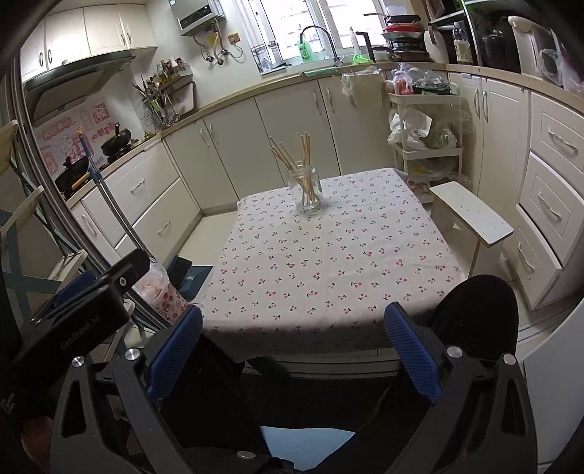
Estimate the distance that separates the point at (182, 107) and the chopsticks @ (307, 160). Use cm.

Approximately 167.1 centimeters.

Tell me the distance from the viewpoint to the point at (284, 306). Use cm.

Approximately 39.0 centimeters.

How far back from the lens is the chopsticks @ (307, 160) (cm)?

Approximately 55.3 centimeters.

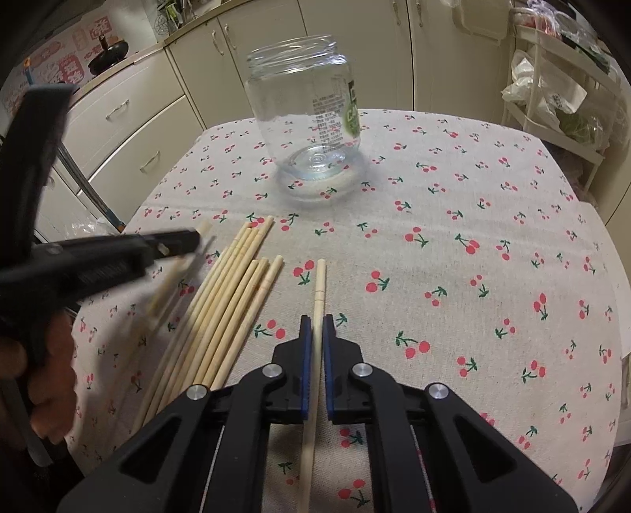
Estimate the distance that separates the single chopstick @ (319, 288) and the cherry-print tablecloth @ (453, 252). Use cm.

Approximately 8.9 centimeters.

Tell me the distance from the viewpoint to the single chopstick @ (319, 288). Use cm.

Approximately 14.2 centimeters.

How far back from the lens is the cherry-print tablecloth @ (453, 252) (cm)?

Approximately 13.8 centimeters.

